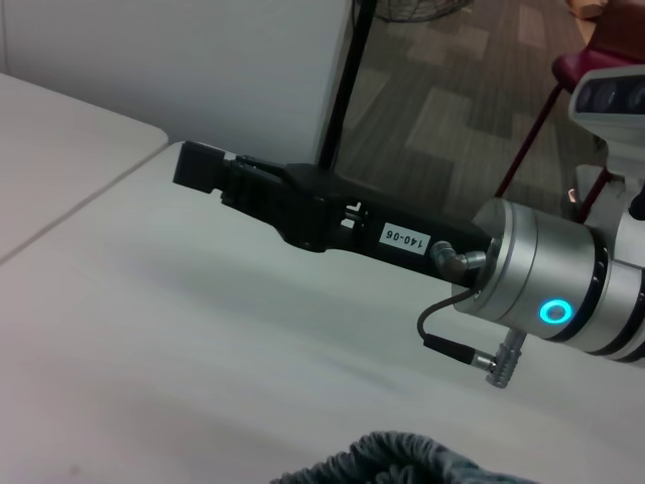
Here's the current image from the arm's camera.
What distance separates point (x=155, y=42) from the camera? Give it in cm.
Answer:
roughly 71 cm
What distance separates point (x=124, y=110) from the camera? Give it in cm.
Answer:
roughly 76 cm
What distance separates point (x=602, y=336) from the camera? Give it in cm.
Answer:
roughly 28 cm
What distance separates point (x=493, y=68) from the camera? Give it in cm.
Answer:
roughly 349 cm
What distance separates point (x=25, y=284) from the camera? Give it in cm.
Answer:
roughly 46 cm
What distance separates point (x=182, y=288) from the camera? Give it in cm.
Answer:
roughly 49 cm
